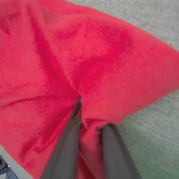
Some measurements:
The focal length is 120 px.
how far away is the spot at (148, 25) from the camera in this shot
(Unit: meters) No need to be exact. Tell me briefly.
It's 0.08 metres away.

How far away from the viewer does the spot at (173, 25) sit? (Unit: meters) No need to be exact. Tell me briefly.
Looks like 0.08 metres.

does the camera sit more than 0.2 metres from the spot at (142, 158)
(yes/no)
No

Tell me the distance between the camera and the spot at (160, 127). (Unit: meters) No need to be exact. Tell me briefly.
Maybe 0.08 metres.

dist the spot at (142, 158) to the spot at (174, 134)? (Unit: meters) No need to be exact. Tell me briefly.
~0.03 metres

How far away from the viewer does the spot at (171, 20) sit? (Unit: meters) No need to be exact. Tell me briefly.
It's roughly 0.08 metres from the lens.

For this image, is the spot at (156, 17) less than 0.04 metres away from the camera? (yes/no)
No

